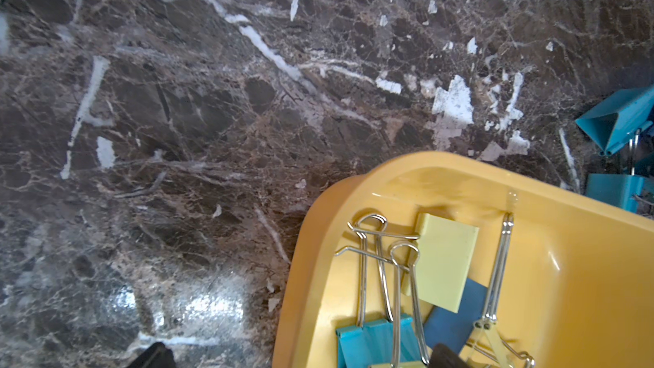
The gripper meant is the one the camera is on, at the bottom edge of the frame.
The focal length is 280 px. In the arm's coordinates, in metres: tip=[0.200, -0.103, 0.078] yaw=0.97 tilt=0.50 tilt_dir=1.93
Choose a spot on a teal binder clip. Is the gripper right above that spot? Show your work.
Teal binder clip: at (617, 116)
Where the gripper would land: (299, 354)
Offset right in the picture ≈ 0.263 m
Offset up in the picture ≈ 0.100 m
Picture right, in the arm's axes = (cos(yaw), sin(yaw)) = (cos(0.97), sin(0.97)) = (0.565, 0.825)
Picture up, in the arm's axes = (-sin(yaw), cos(yaw)) = (-0.825, 0.565)
Move = offset right × picture right + offset up × picture up = 0.263 × (0.565, 0.825) + 0.100 × (-0.825, 0.565) = (0.066, 0.273) m
Goal = tip + move = (0.200, -0.103) + (0.066, 0.273) = (0.266, 0.170) m
Length of the move = √(0.066² + 0.273²) = 0.281 m
Lined up (within 0.02 m)? 0.281 ≥ 0.02, so no
